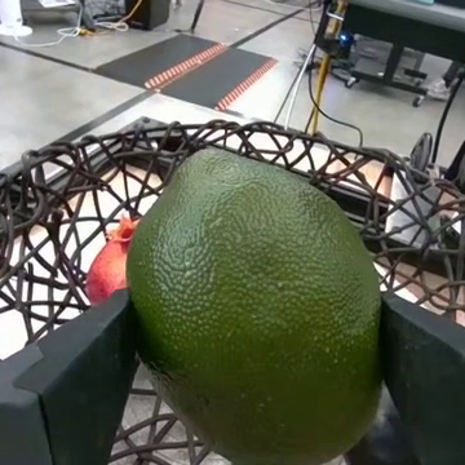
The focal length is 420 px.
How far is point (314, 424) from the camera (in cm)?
9.1
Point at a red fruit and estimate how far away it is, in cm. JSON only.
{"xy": [106, 271], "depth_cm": 22.3}
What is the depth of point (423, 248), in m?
0.368
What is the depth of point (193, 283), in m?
0.089
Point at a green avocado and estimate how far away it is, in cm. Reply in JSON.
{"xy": [253, 278], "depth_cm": 8.8}
